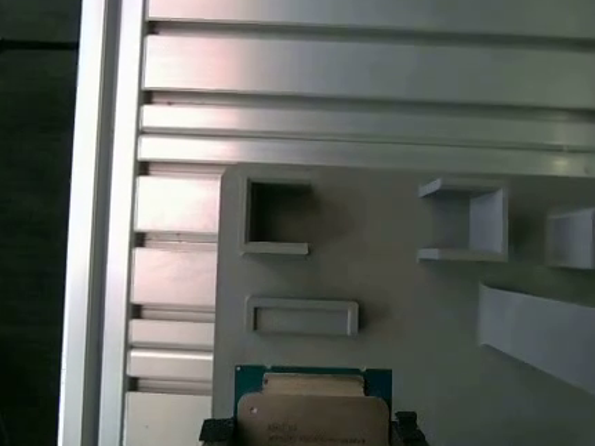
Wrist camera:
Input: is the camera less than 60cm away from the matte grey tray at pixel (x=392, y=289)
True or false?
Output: True.
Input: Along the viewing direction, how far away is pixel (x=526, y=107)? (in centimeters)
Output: 31cm.
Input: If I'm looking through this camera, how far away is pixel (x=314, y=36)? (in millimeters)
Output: 309mm.
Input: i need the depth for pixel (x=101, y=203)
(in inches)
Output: 12in.
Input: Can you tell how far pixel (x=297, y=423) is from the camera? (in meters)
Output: 0.15m.
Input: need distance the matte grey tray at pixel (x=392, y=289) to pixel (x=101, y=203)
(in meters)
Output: 0.17m.
